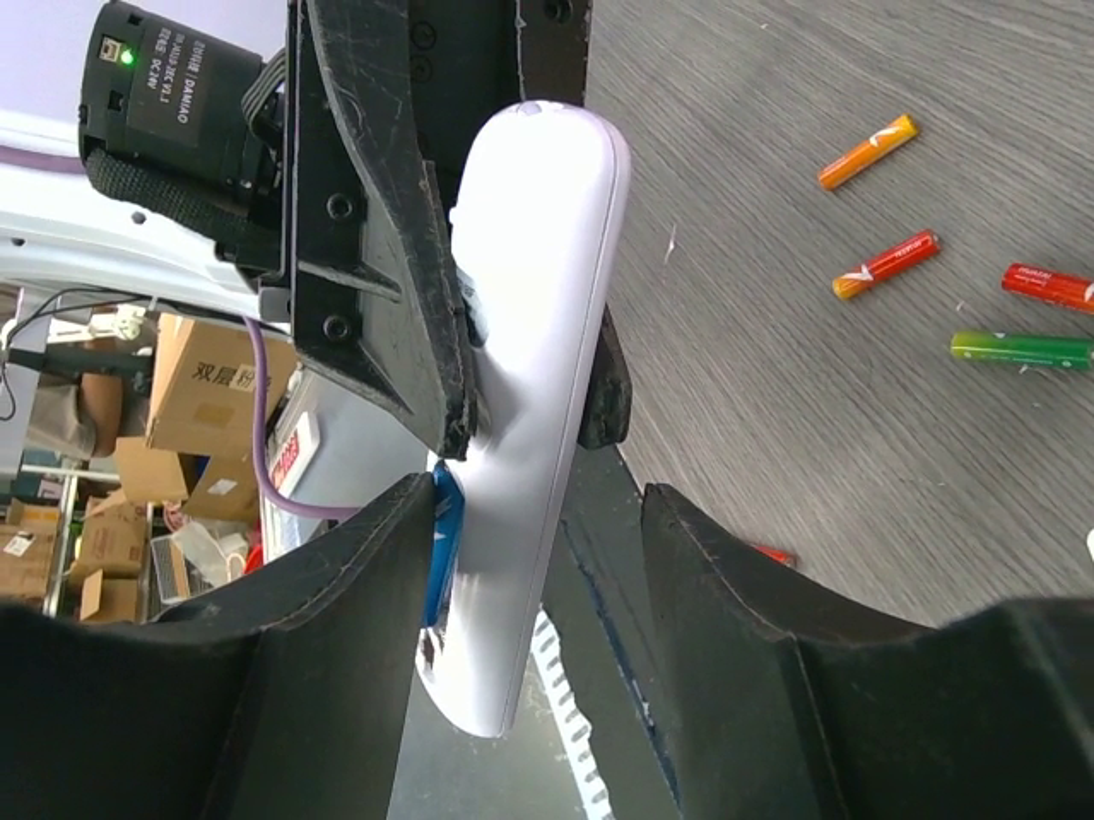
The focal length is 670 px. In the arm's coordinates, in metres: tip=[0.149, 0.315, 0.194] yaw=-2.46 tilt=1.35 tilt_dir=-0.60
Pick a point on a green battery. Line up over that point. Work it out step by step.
Green battery: at (1035, 351)
Spot straight below the gripper: (537, 490)
Gap right in the image ≈ 0.059 m
Gap up in the image ≈ 0.062 m
Image right, in the arm's axes = (cos(yaw), sin(yaw)) = (cos(-2.46), sin(-2.46)) = (-0.777, -0.630)
Image up, in the arm's axes = (-sin(yaw), cos(yaw)) = (0.630, -0.777)
Move = gap right * image right + gap up * image up = 0.059 * (-0.777, -0.630) + 0.062 * (0.630, -0.777) = (-0.007, -0.085) m
Target = tip + move = (0.149, 0.315) + (-0.007, -0.085) = (0.142, 0.230) m
Length of the move = sqrt((-0.007)^2 + (-0.085)^2) = 0.085 m
Lined up already (within 0.02 m)? 0.085 >= 0.02, so no
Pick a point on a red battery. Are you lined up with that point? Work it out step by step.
Red battery: at (917, 248)
Spot straight below the gripper: (537, 490)
Gap right in the image ≈ 0.029 m
Gap up in the image ≈ 0.117 m
Image right, in the arm's axes = (cos(yaw), sin(yaw)) = (cos(-2.46), sin(-2.46)) = (-0.777, -0.630)
Image up, in the arm's axes = (-sin(yaw), cos(yaw)) = (0.630, -0.777)
Move = gap right * image right + gap up * image up = 0.029 * (-0.777, -0.630) + 0.117 * (0.630, -0.777) = (0.051, -0.109) m
Target = tip + move = (0.149, 0.315) + (0.051, -0.109) = (0.200, 0.206) m
Length of the move = sqrt(0.051^2 + (-0.109)^2) = 0.120 m
Lined up (within 0.02 m)? 0.120 >= 0.02, so no
